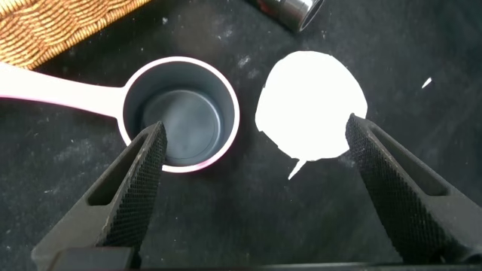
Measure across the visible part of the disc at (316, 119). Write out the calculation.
True size ≈ 10.2 cm
Edge pixels: (279, 61), (339, 155)
Apparent size = √((339 − 279)² + (155 − 61)²) = 112 px
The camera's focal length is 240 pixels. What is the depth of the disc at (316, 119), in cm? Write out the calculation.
Distance = focal length × true size / apparent size = 240 × 10.2 / 112 = 21.9 cm
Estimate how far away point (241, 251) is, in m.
0.214
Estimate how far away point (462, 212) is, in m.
0.068
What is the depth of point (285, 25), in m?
0.271
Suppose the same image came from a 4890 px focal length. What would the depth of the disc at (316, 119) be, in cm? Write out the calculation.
Distance = focal length × true size / apparent size = 4890 × 10.2 / 112 = 445.3 cm
